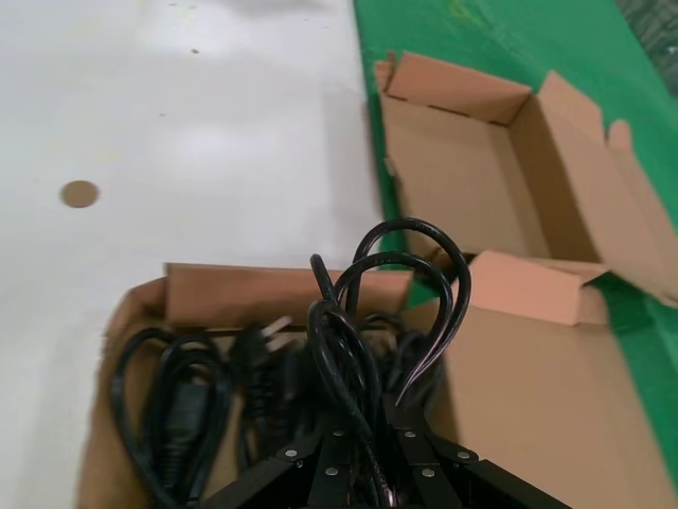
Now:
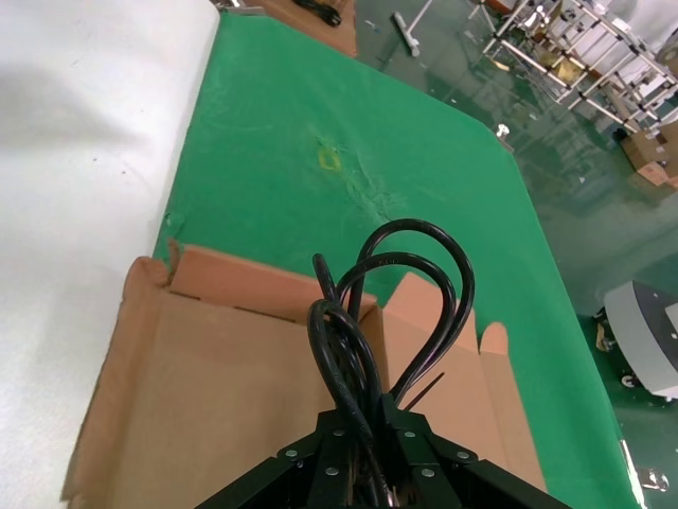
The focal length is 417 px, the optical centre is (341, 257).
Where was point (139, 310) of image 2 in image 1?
[382, 97]
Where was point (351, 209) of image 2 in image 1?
[485, 45]
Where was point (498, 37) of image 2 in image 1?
out of view
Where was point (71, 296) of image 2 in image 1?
[329, 101]
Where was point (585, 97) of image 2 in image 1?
out of view
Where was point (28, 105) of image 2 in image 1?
out of view
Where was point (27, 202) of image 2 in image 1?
[281, 47]
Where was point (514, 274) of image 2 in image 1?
[627, 91]
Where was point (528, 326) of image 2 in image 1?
[645, 129]
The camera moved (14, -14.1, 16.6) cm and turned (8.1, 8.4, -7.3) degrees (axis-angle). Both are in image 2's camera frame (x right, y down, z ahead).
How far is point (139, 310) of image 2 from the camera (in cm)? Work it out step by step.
Match in image 1: (382, 97)
Lens distortion: small
Without the rotation = (382, 97) rotated by (-8.1, -8.4, 7.3) degrees = (336, 165)
Shift in x = 336 - 139 = 197 px
Pixels from centre = 336 - 341 = -5 px
Depth = (focal length · move right - pixels from centre · move ahead) / shift = (417 · 14 - (-5) · 16.6) / 197 = (5838 - (-83)) / 197 = 5921 / 197 = 30.1 cm
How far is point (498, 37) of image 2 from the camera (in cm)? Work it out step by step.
Match in image 1: out of view, so can't triangulate
Depth by eye ≈ 382.0 cm
